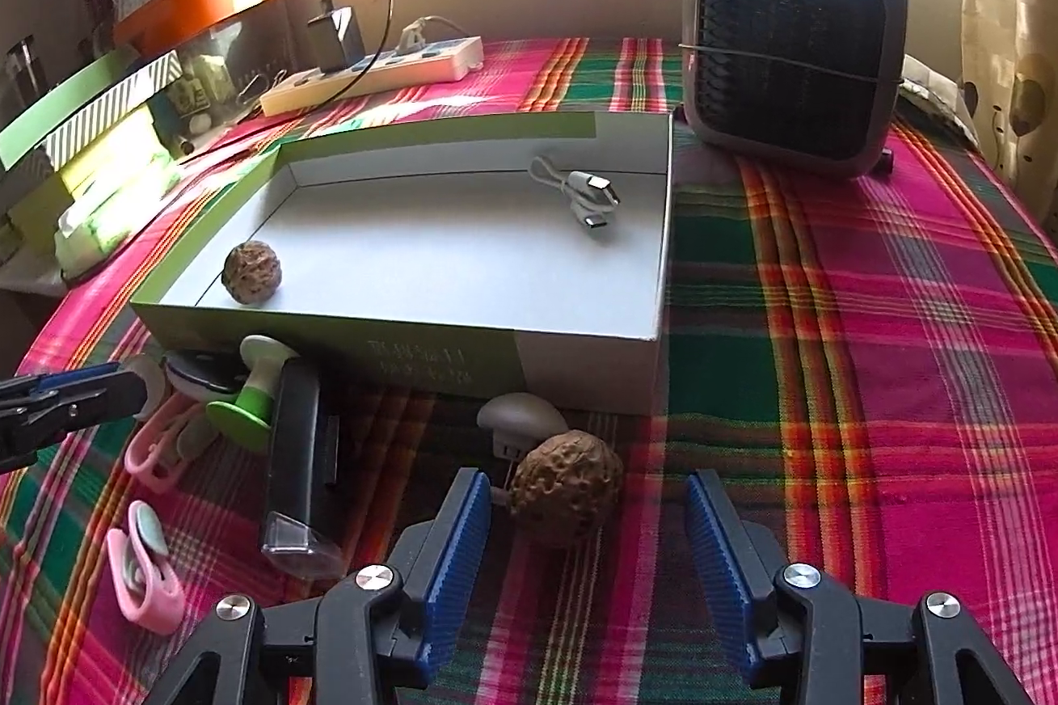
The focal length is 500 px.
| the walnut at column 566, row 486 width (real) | 1.1 in |
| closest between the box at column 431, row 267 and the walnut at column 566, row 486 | the walnut |
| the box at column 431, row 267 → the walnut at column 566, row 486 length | 5.2 in |
